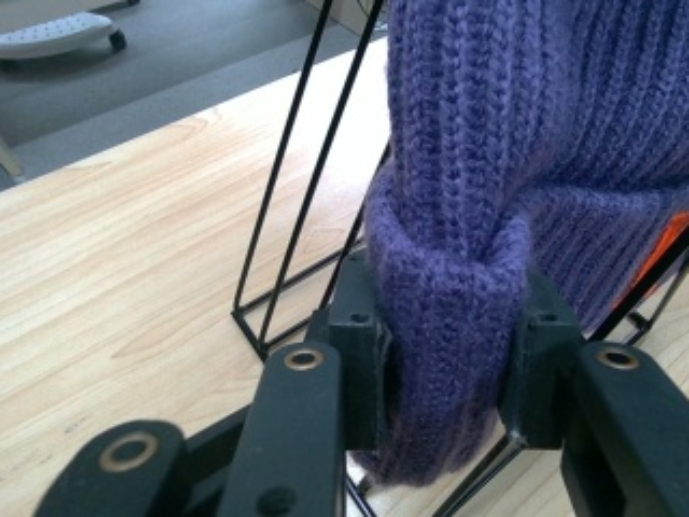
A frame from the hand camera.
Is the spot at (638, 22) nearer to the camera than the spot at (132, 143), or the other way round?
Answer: The spot at (638, 22)
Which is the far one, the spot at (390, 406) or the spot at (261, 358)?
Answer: The spot at (261, 358)
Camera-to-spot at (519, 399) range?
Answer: About 7 centimetres
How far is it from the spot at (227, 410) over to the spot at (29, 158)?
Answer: About 134 centimetres
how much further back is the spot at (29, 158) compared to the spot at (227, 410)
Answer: About 104 centimetres
